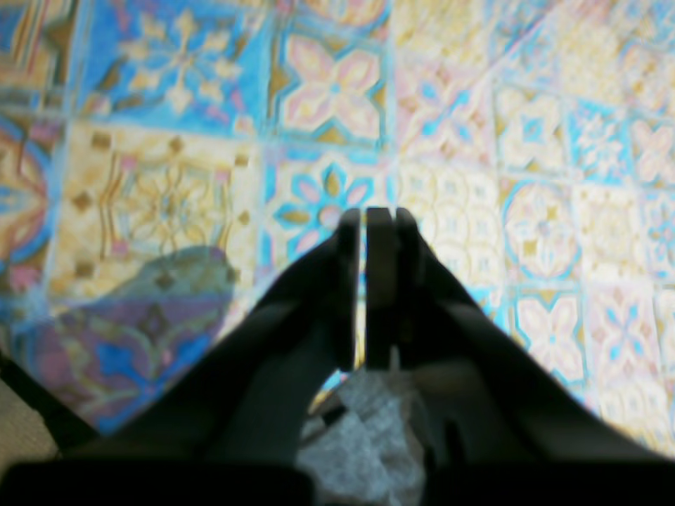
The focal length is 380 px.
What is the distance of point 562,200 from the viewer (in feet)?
1.039

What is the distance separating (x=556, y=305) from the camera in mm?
291

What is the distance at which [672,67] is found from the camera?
17.03 inches

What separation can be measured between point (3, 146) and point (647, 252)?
0.489m

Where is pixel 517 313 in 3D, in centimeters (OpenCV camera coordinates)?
(13.6, 4.5, 27.6)

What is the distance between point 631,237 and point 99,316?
426 mm

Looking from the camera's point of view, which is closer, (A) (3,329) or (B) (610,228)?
(A) (3,329)

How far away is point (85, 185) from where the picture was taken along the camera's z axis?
0.204m

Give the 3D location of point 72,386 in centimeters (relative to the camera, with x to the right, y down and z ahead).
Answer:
(-11.9, 6.1, 18.4)

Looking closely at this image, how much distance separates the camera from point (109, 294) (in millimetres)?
197

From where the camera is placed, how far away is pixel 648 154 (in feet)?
1.239

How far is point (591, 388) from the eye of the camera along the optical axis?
286mm

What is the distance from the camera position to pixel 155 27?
0.766 ft

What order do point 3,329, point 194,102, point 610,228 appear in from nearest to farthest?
point 3,329
point 194,102
point 610,228

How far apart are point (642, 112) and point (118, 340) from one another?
52.1 centimetres

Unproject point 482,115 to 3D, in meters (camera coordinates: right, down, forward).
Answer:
(0.120, -0.114, 0.305)

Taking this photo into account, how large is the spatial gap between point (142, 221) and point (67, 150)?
49 mm

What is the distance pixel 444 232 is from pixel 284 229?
0.372ft

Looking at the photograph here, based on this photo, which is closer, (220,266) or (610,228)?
(220,266)

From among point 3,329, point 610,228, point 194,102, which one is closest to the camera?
point 3,329

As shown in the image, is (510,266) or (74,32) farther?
(510,266)

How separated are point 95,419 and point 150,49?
0.198 meters

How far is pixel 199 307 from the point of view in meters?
0.208
